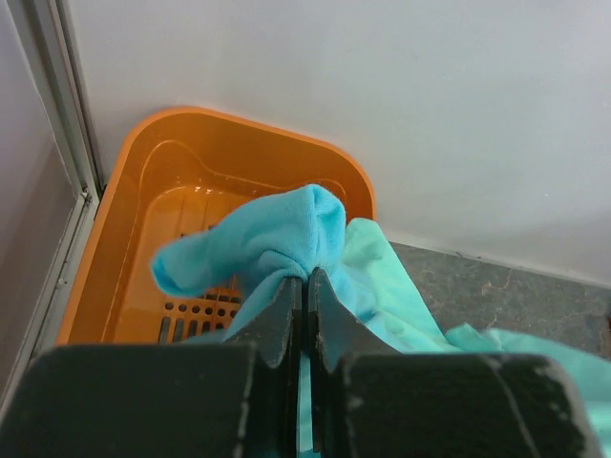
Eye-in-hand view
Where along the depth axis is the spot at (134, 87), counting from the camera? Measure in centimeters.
The spot at (134, 87) sits about 37.9cm away.
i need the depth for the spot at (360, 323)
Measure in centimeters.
8.9cm from the camera.
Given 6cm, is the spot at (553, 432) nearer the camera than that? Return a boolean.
true
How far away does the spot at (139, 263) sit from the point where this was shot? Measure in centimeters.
That's 45.8cm.
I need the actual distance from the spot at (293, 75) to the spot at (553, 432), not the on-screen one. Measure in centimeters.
Estimated: 37.2cm.
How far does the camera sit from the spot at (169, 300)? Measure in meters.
Approximately 0.456m.
